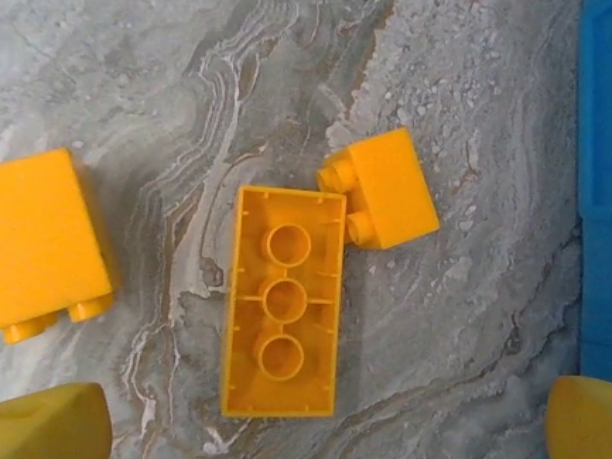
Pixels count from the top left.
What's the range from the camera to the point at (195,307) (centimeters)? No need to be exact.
The point at (195,307) sits about 18 cm away.
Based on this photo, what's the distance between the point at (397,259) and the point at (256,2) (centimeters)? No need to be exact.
It comes to 10 cm.
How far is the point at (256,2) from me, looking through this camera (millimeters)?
Roughly 182 mm from the viewpoint.
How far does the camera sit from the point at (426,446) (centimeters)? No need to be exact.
Estimated at 19 cm.
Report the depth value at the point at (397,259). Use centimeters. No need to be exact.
The point at (397,259) sits about 19 cm away.
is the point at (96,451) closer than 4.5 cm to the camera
no
